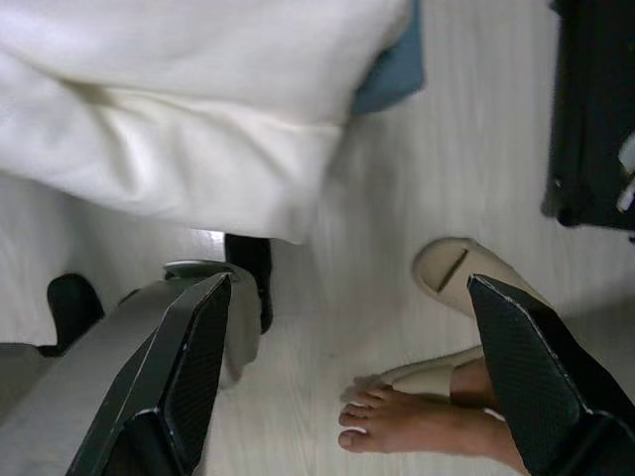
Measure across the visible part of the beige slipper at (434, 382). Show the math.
Physical span ≈ 6.0 cm
Opposite edges: (429, 360), (439, 397)
Span in the image = √((439 − 429)² + (397 − 360)²) = 38 px
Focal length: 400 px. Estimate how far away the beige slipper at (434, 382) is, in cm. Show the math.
Distance = focal length × physical span ÷ span in the image = 400 × 6.0 ÷ 38 = 63.2 cm
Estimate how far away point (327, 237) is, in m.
0.610
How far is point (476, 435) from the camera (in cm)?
52.3
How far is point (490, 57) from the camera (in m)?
0.619
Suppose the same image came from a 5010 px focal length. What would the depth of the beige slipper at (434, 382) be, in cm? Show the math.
Distance = focal length × physical span ÷ span in the image = 5010 × 6.0 ÷ 38 = 791.1 cm
